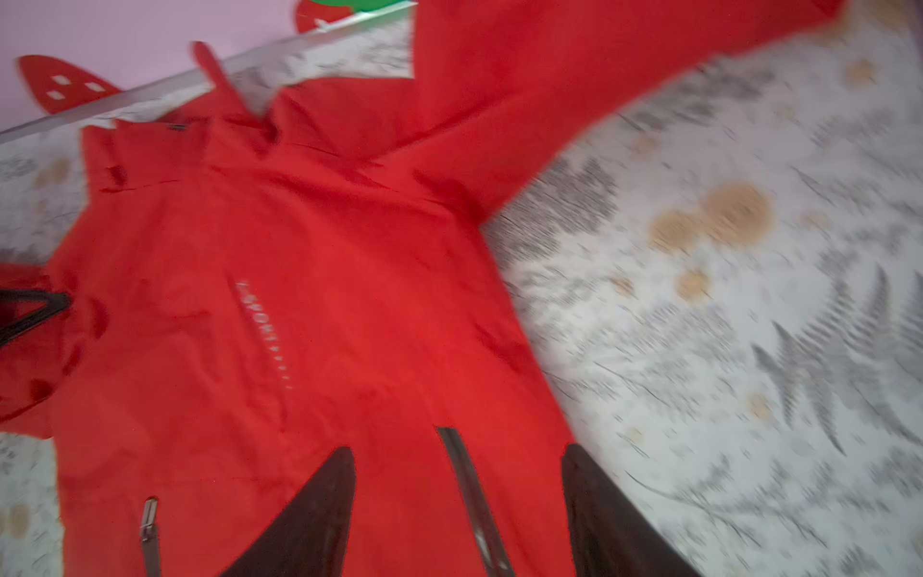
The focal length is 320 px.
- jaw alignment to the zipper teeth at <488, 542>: 2.2 cm to the right, then 17.0 cm down
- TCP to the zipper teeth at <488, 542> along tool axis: 6.8 cm
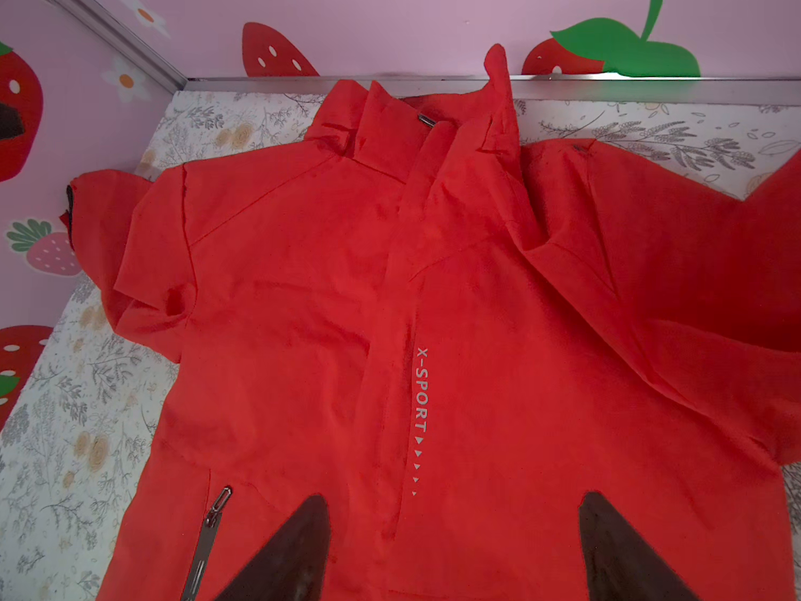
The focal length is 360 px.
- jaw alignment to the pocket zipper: 20.7 cm to the left, then 19.8 cm down
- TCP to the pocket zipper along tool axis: 13.4 cm
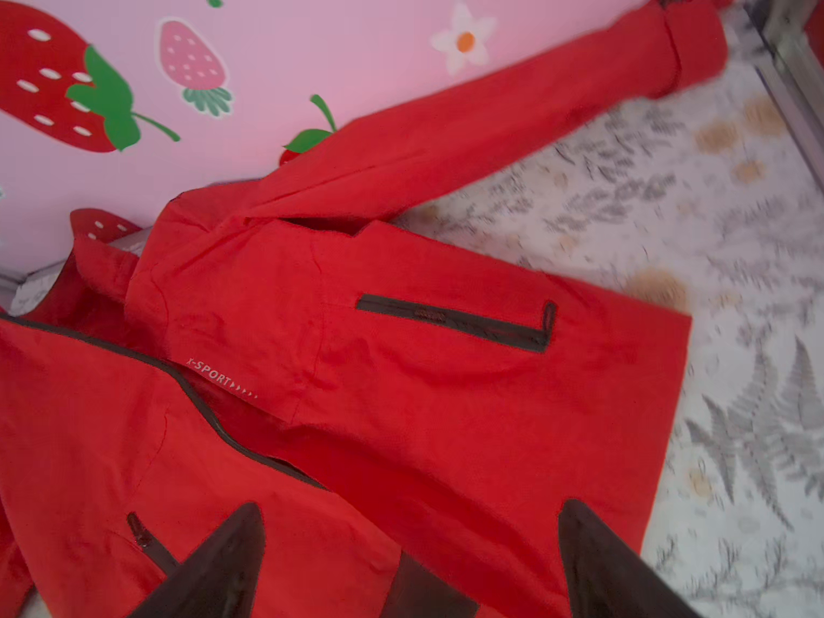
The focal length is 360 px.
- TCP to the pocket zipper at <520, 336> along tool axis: 20.6 cm
